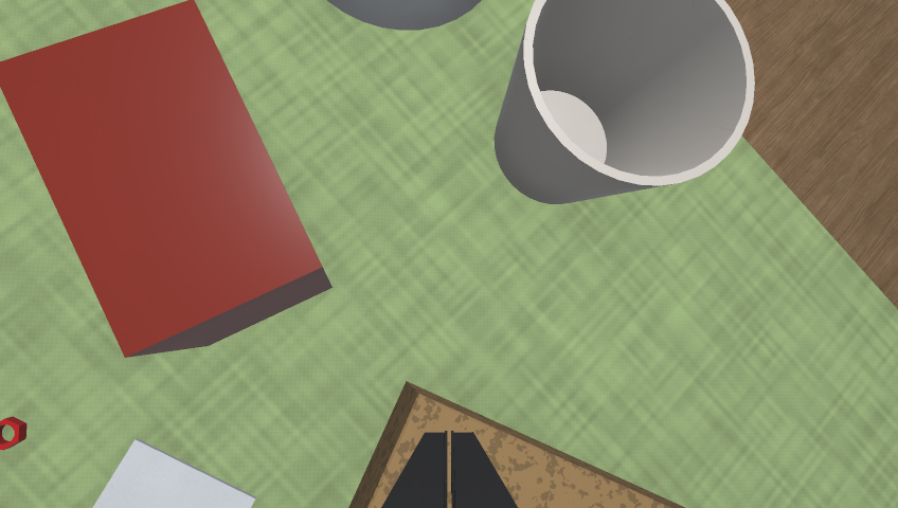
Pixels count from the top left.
Input: Looking at this frame, should the TCP go left to align with the cup? Write 1 for yes and 0 for no.
Output: 0
Input: How much up-down offset separates the block at [162, 181] from the TCP's approach line in the tool frame?
Output: up by 0.07 m
Input: I wonder which is closer to the gripper fingertips, the nut or the spot at [245, 305].
Output: the spot at [245, 305]
Input: You're trying to reach the spot at [234, 57]. Move left or right?
Output: left
Input: the depth at the cup?
Output: 0.23 m
